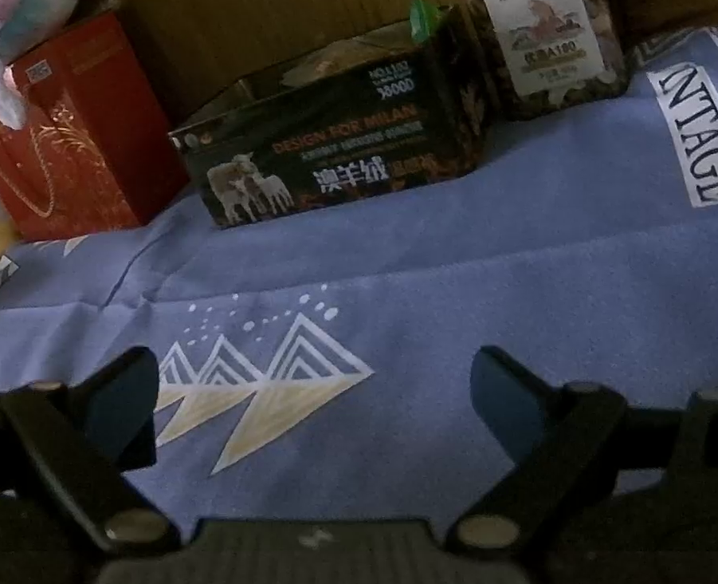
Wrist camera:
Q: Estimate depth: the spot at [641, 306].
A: around 180 mm
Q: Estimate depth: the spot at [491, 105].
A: around 352 mm
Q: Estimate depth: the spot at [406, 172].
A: around 320 mm
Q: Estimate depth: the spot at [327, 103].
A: around 310 mm
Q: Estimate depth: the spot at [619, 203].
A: around 228 mm
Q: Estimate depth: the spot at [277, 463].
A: around 200 mm
